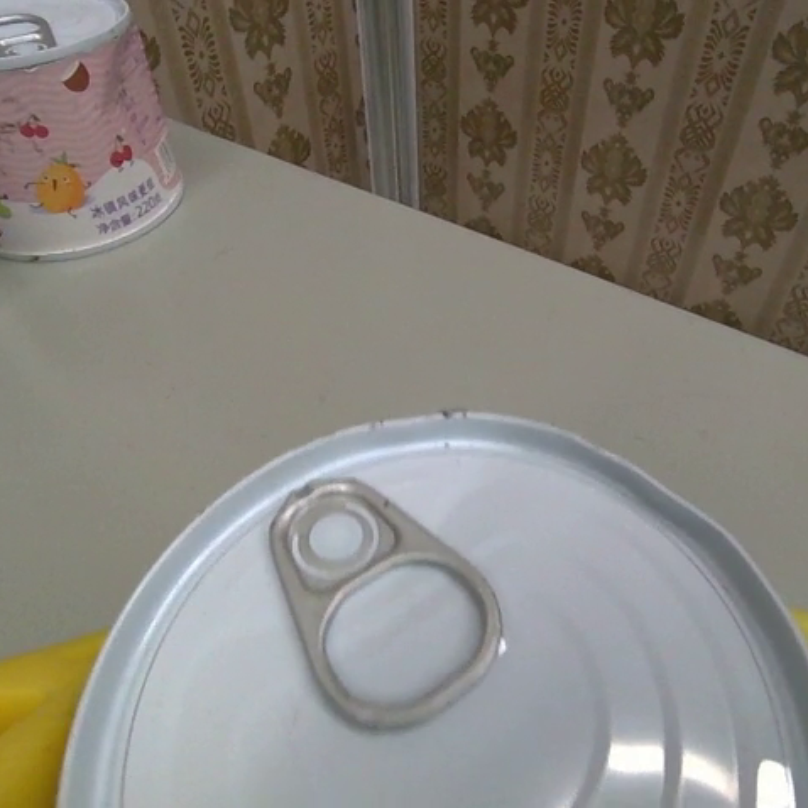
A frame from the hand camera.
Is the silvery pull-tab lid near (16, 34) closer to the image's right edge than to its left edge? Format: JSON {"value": "no"}
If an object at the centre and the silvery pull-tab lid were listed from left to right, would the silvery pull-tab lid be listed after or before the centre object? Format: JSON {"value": "before"}
